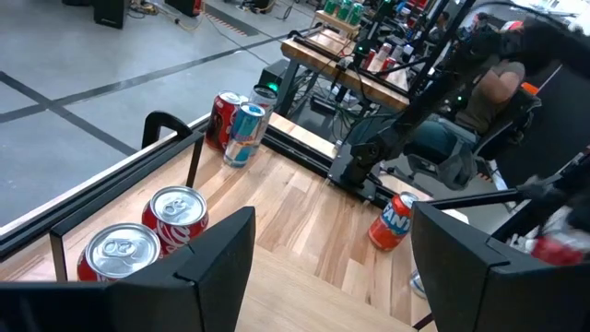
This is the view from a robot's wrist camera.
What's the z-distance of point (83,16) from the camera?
Point (83,16) appears at a camera distance of 3.06 meters.
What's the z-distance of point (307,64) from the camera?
Point (307,64) appears at a camera distance of 1.73 meters.
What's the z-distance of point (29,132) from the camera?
Point (29,132) appears at a camera distance of 1.66 meters.
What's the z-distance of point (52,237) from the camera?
Point (52,237) appears at a camera distance of 0.23 meters.
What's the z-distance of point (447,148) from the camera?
Point (447,148) appears at a camera distance of 1.90 meters.
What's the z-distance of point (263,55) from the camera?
Point (263,55) appears at a camera distance of 4.17 meters.
